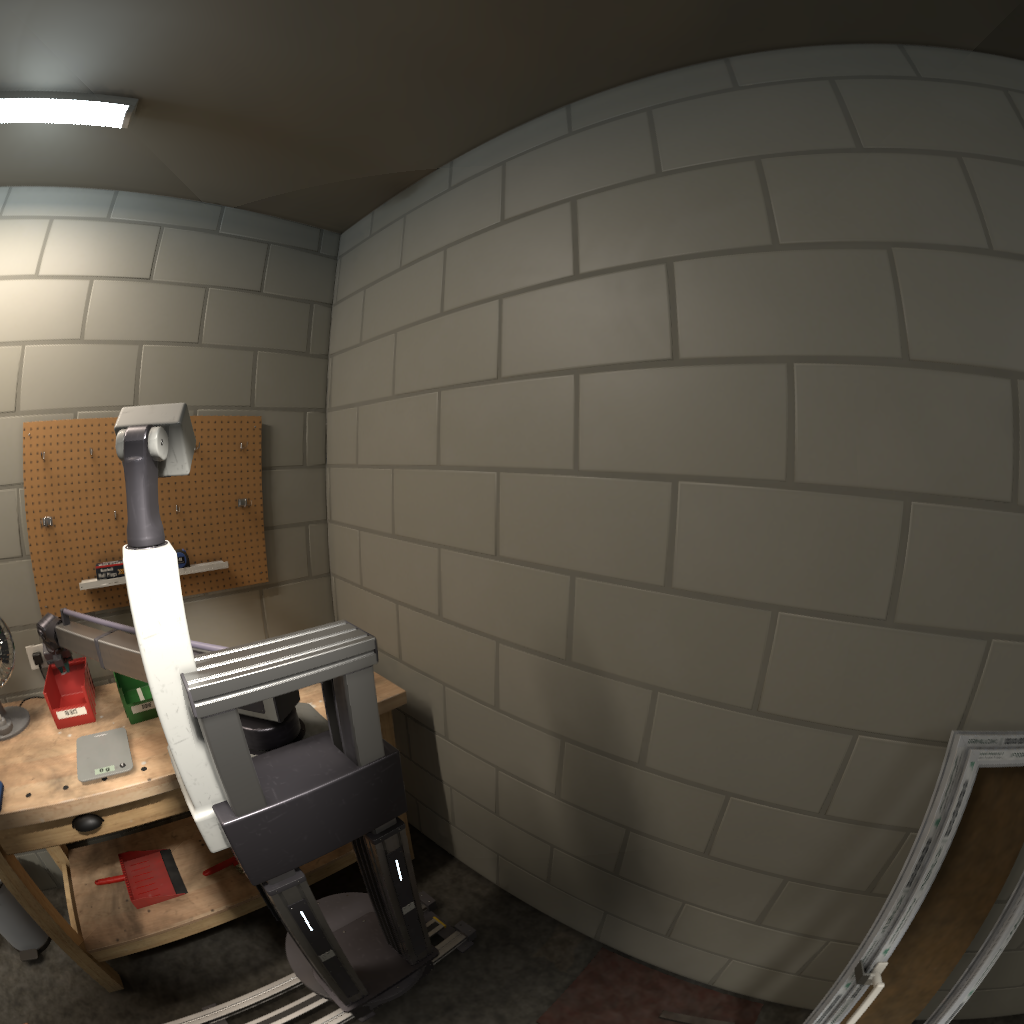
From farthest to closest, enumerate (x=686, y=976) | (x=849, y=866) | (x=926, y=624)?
(x=686, y=976), (x=849, y=866), (x=926, y=624)

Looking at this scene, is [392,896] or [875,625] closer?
[875,625]

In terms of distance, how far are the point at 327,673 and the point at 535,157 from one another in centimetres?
128.4

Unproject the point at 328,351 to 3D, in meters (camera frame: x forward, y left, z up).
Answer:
(1.611, 0.748, 0.654)

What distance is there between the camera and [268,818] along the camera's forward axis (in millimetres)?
505

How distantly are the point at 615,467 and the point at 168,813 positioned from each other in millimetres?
1439

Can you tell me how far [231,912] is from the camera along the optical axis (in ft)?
2.60

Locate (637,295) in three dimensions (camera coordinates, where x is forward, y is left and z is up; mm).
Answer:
(810, -259, 447)

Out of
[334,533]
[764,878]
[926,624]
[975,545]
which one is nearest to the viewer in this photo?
[975,545]

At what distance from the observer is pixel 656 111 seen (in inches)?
27.18

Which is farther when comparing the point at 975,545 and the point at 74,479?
the point at 74,479

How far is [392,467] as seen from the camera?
4.516 ft

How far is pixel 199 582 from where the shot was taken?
4.159 ft

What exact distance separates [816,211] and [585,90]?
2.257 feet

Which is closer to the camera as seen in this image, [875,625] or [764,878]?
[875,625]

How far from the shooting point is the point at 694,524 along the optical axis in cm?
79.1

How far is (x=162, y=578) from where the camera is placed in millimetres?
447

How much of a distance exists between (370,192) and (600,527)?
1426mm

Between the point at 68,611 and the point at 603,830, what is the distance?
1541mm

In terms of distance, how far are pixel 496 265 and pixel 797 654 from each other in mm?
1135

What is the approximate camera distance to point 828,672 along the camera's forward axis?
628mm

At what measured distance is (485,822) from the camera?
1274 mm

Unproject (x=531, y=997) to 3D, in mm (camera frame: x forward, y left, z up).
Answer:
(773, -61, -1523)
